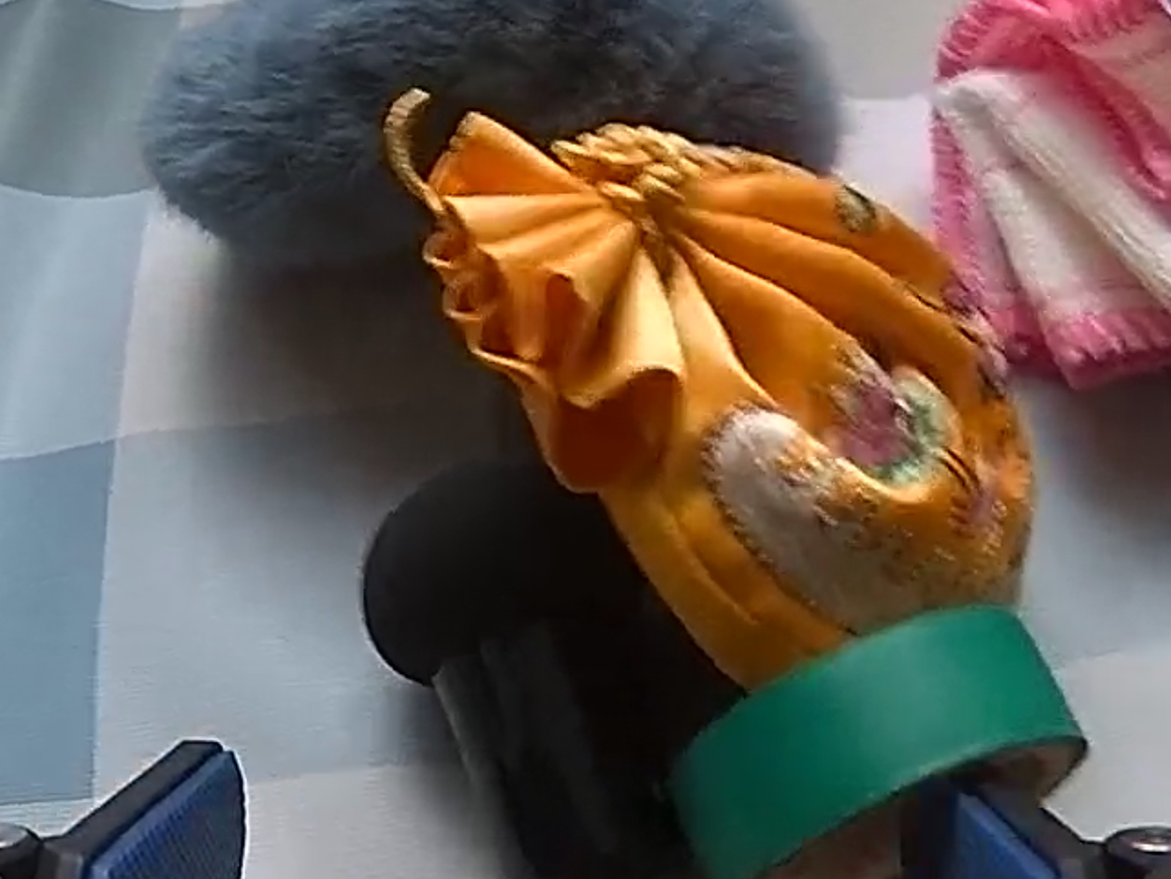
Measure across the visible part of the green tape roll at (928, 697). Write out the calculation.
Real span ≈ 4.4 cm
Edges: (680, 817), (1047, 667)
Span in pixels = √((1047 - 680)² + (817 - 667)²) = 396 px
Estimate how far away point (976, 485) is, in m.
0.151
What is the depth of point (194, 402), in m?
0.221
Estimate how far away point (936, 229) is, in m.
0.239
